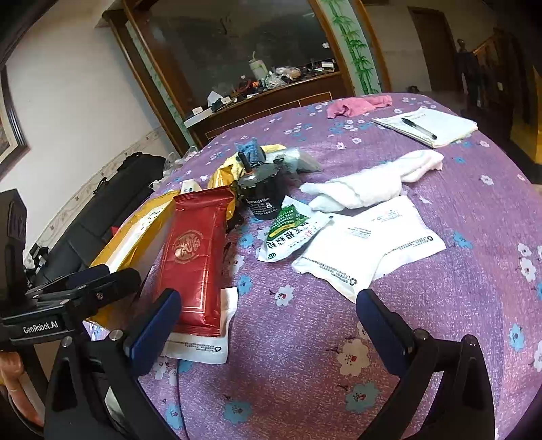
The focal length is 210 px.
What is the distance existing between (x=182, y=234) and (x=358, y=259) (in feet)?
0.572

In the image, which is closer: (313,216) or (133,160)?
(313,216)

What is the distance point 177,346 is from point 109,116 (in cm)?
192.1

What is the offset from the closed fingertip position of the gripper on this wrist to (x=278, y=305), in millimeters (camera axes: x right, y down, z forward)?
(7, 28, 41)

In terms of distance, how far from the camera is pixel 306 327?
145 mm

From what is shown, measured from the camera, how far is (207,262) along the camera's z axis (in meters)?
0.186

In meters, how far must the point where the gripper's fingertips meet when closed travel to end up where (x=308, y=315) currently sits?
0.048

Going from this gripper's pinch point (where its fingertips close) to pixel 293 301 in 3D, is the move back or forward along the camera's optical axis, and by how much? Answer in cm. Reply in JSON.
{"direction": "forward", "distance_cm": 3.7}

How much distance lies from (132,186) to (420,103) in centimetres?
162.9

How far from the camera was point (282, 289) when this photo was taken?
18.1 cm

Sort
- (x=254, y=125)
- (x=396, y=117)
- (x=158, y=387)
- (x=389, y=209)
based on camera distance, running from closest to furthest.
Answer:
1. (x=158, y=387)
2. (x=389, y=209)
3. (x=396, y=117)
4. (x=254, y=125)

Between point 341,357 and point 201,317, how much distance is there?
11.4cm

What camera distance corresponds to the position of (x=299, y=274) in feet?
0.604

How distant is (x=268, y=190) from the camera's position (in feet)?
0.788

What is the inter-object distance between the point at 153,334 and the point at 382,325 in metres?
0.100

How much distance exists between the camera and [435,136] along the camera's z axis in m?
0.247

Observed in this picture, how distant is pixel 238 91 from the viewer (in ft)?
3.946

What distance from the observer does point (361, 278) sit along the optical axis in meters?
0.145

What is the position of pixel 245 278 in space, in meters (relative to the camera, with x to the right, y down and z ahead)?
(-0.022, 0.048, 0.202)

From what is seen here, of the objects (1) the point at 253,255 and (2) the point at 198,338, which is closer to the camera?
(2) the point at 198,338

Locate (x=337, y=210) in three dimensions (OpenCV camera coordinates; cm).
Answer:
(6.9, -1.9, 20.0)

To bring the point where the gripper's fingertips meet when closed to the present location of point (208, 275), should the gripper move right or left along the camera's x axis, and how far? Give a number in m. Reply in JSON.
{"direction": "left", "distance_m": 0.055}

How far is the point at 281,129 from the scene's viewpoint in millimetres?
560

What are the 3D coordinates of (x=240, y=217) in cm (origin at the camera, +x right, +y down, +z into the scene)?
(-3.8, -1.7, 28.2)

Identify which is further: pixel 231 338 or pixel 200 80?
pixel 200 80

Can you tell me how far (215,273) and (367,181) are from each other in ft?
0.550

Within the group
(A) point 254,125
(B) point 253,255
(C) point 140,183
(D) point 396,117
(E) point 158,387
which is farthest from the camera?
(C) point 140,183
